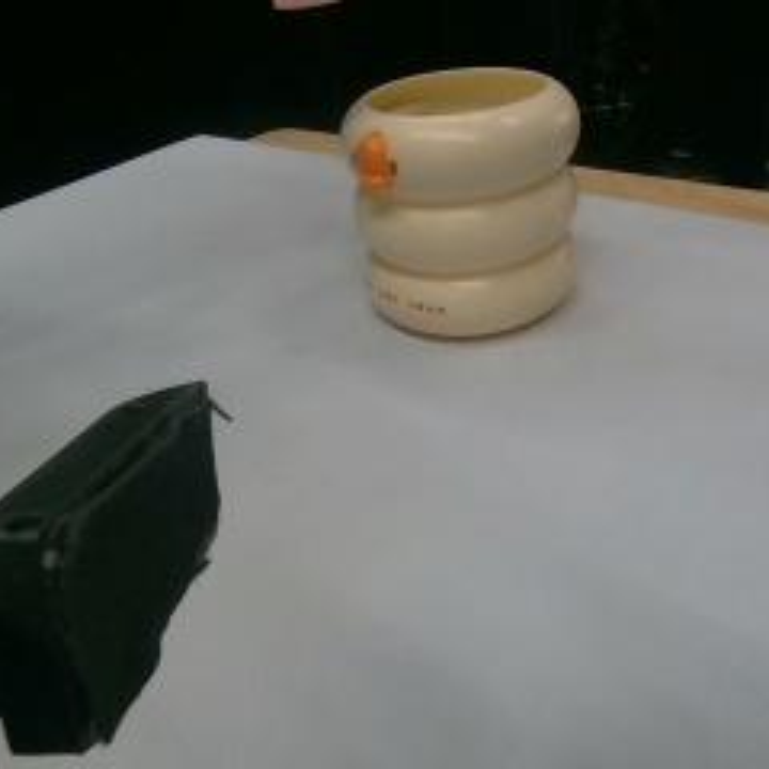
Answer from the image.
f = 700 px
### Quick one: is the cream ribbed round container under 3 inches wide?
no

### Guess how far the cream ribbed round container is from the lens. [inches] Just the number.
10.4

